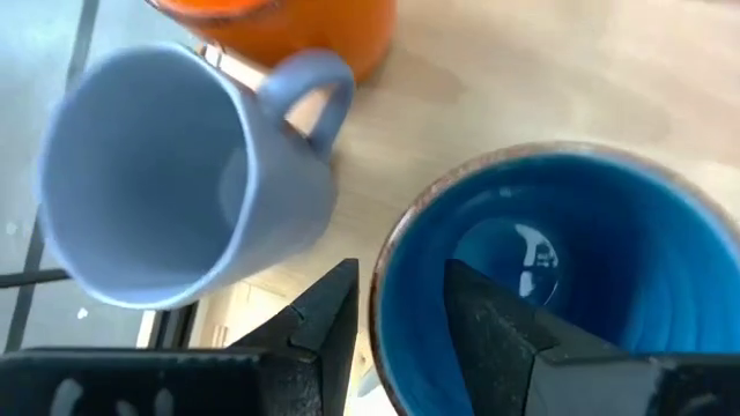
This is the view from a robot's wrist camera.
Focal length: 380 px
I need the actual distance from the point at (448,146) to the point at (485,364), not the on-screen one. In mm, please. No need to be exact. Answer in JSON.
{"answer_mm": 133}
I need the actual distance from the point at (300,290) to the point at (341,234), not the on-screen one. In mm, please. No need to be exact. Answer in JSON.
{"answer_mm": 41}
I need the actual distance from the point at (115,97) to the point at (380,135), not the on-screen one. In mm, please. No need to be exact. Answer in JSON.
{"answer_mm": 119}
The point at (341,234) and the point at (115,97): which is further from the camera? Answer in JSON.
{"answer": "point at (341,234)"}
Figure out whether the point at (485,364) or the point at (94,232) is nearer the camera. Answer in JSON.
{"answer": "point at (485,364)"}
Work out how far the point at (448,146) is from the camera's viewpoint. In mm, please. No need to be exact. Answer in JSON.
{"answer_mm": 194}
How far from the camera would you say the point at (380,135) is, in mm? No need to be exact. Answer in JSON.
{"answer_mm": 202}
